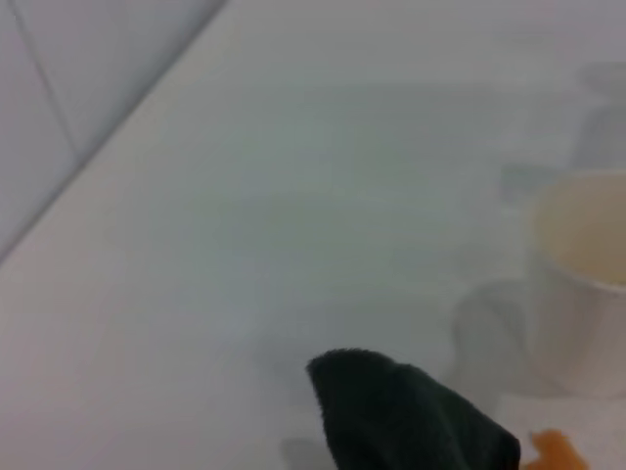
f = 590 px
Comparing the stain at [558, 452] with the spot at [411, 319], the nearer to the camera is the stain at [558, 452].
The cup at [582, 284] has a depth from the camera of 22 cm.
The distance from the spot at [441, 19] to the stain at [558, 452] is 46 cm.
